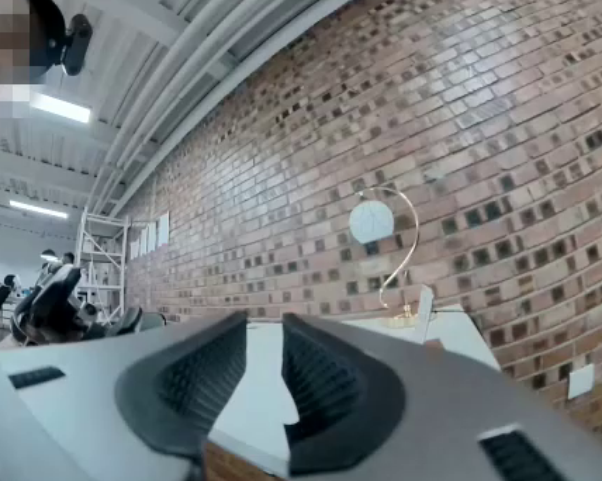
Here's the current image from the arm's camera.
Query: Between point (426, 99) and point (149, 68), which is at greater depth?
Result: Point (149, 68)
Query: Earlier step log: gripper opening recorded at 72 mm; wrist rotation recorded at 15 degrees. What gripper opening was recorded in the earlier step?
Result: The recorded gripper opening was 72 mm.
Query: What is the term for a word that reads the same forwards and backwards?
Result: Such a word is called a palindrome.
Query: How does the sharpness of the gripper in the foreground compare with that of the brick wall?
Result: The gripper in the foreground is blurry, whereas the brick wall is noticeably sharper.
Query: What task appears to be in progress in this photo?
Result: The specific task is unclear, but the open gripper is positioned facing a white table that holds a lamp.
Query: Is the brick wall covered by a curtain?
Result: No, it is not.
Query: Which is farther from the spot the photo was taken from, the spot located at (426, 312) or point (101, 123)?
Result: Point (101, 123)
